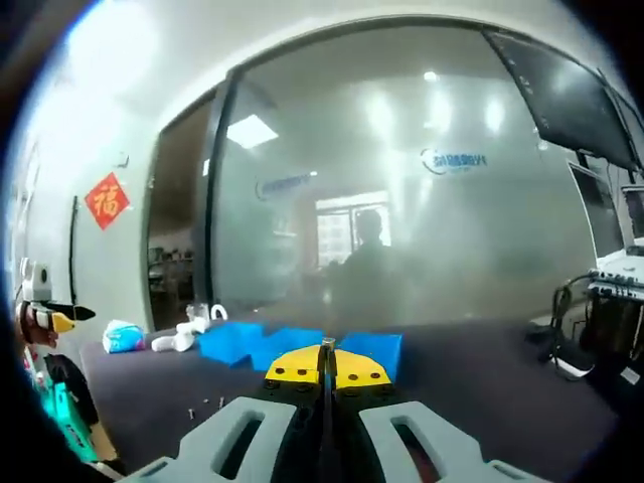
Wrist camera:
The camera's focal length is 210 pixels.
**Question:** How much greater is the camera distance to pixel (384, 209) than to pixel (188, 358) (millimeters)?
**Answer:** From the viewpoint, pixel (384, 209) is farther than pixel (188, 358) by approximately 278mm.

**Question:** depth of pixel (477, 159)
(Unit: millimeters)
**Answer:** The range from the camera to pixel (477, 159) is 556mm.

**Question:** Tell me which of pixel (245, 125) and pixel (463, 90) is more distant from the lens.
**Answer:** Between pixel (245, 125) and pixel (463, 90), the object deeper in the scene is pixel (245, 125).

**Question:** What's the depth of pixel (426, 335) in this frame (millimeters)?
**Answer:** The range from the camera to pixel (426, 335) is 505mm.

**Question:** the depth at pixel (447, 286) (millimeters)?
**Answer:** In camera coordinates, pixel (447, 286) has a depth of 588mm.

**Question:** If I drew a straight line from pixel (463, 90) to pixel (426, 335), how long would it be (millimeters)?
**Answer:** From pixel (463, 90) to pixel (426, 335) it is 914mm.

